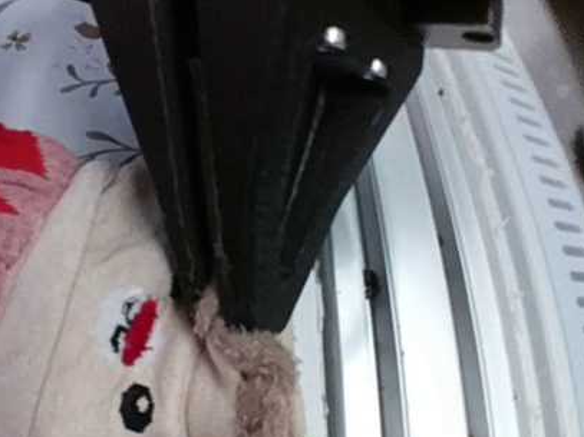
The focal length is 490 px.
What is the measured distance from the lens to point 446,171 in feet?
0.56

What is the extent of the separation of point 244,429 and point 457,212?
0.356 feet

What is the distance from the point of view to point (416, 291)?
0.464ft

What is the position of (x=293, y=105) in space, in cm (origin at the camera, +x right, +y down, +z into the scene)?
(0.0, -1.8, 7.8)

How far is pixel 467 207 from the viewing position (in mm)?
165

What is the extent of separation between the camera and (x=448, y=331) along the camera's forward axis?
13.8cm

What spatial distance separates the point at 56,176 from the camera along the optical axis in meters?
0.11

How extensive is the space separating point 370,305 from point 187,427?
0.07 meters

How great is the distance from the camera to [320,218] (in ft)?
0.35

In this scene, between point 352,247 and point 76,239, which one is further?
point 352,247

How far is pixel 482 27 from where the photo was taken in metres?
0.10

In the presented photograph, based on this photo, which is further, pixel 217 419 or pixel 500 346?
pixel 500 346

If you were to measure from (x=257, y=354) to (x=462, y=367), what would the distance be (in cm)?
7.2

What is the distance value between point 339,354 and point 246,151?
0.07 m

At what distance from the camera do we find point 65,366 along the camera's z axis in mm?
84

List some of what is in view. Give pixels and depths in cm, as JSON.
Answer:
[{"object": "beige dotted cuff", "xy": [60, 343], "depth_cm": 8.6}]

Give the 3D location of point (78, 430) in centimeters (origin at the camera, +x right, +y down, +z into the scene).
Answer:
(-4.0, 4.0, 8.0)

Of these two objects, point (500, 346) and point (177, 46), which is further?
point (500, 346)
